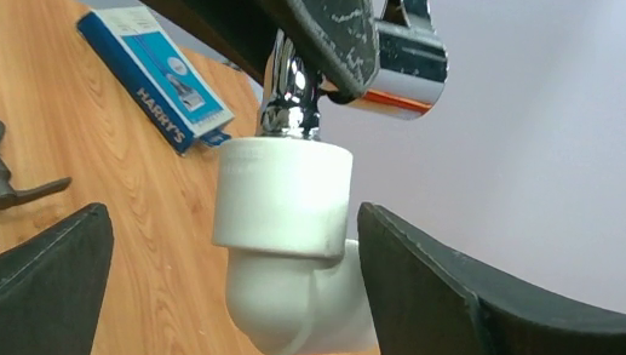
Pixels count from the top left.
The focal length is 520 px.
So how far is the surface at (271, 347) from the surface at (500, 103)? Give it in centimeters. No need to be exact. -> A string stretched from the surface at (271, 347) to the surface at (500, 103) would measure 61 cm.
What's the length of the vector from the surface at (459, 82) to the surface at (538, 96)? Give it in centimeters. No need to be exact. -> The surface at (459, 82) and the surface at (538, 96) sit about 9 cm from each other.
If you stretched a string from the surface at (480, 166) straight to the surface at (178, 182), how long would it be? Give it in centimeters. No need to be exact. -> Straight-line distance, the surface at (480, 166) to the surface at (178, 182): 37 cm.
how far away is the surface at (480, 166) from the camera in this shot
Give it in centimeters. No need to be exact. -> The distance from the camera to the surface at (480, 166) is 68 cm.
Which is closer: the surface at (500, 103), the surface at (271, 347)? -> Of the surface at (500, 103) and the surface at (271, 347), nearest the camera position is the surface at (271, 347).
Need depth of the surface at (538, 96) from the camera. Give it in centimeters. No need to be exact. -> Measured from the camera, the surface at (538, 96) is 66 cm away.
